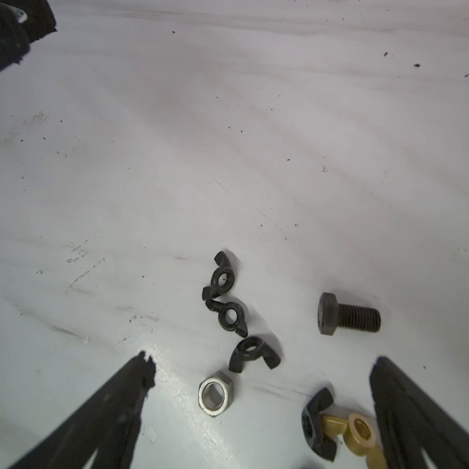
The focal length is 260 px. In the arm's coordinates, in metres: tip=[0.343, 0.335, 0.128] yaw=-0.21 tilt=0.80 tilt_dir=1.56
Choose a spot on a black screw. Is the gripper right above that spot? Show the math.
Black screw: pixel (335, 315)
Going straight down, the gripper lands at: (285, 340)
Error right in the picture ≈ 0.036 m
Error up in the picture ≈ 0.017 m
Picture right, in the arm's axes = (cos(yaw), sin(yaw)) = (cos(-0.21), sin(-0.21)) = (0.978, -0.208)
Picture up, in the arm's axes = (-sin(yaw), cos(yaw)) = (0.208, 0.978)
Move = error right × picture right + error up × picture up = 0.036 × (0.978, -0.208) + 0.017 × (0.208, 0.978) = (0.039, 0.009) m
Goal = tip + move = (0.343, 0.335) + (0.039, 0.009) = (0.382, 0.344) m
Length of the move = √(0.039² + 0.009²) = 0.040 m
Lined up (within 0.02 m)? 0.040 ≥ 0.02, so no
